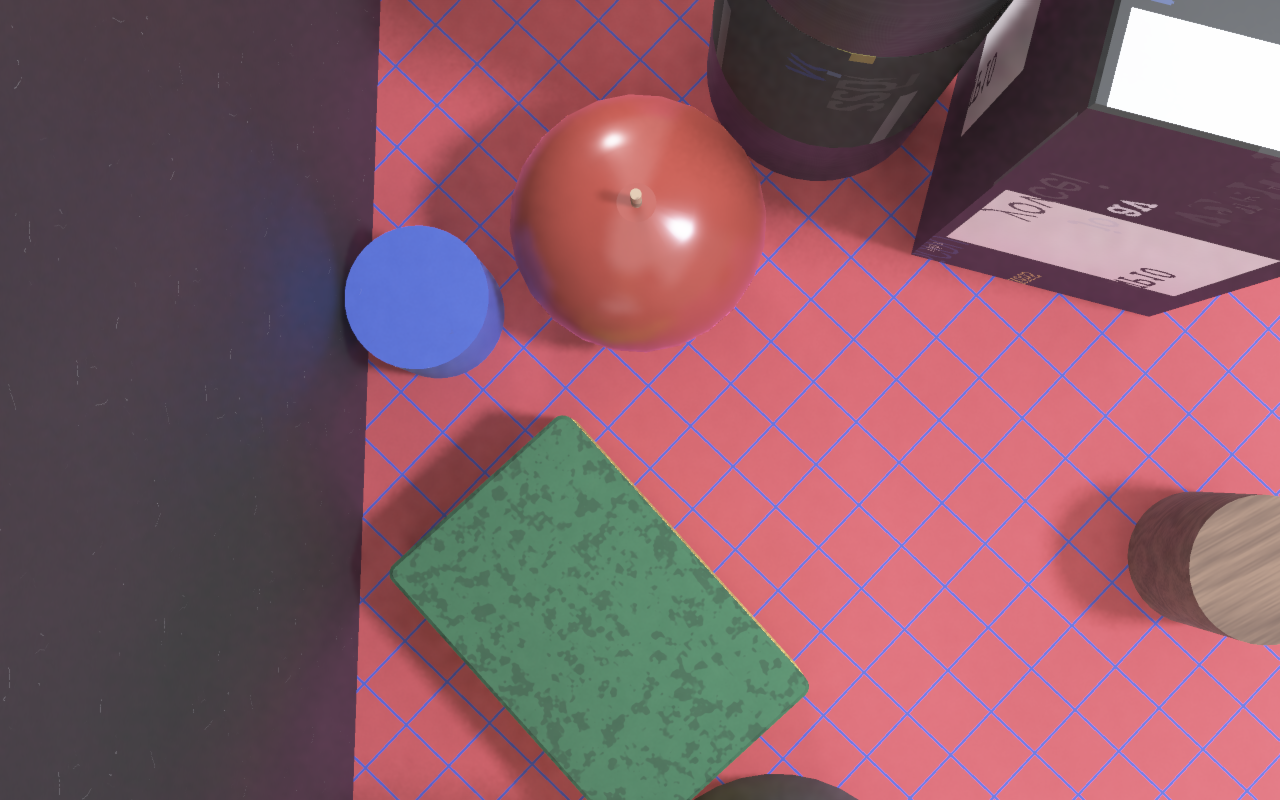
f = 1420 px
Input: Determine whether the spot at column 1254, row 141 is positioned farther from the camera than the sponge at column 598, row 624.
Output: no
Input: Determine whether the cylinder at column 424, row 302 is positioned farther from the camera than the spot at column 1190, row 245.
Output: yes
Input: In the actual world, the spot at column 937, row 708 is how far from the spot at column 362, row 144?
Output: 0.209 meters
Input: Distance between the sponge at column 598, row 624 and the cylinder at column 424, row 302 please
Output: 0.088 meters
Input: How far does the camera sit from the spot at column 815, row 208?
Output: 0.379 meters
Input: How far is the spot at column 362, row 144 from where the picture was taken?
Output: 0.365 meters
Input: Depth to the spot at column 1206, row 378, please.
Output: 0.376 meters
